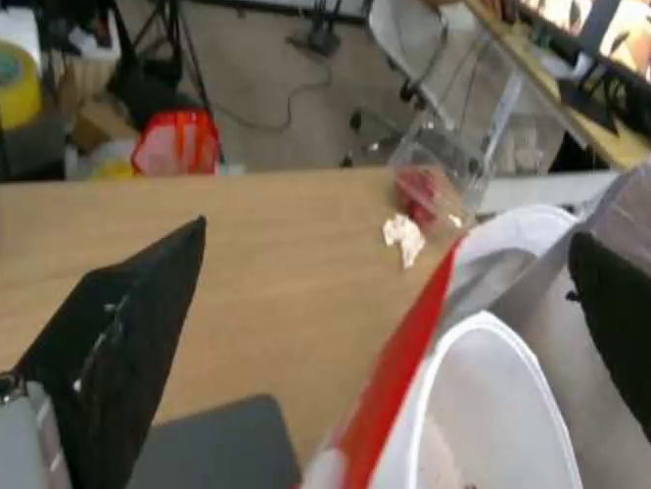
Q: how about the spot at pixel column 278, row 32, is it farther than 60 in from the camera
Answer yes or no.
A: Yes
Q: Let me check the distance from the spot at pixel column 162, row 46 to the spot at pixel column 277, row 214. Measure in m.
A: About 1.848 m, straight-line.
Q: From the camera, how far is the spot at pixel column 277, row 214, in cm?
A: About 64.9 cm from the camera.
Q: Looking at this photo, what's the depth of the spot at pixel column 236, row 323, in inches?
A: Around 20.5 in.
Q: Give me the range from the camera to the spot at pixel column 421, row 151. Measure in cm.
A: It's about 74.1 cm away.
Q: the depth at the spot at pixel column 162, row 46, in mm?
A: Somewhere near 2232 mm.
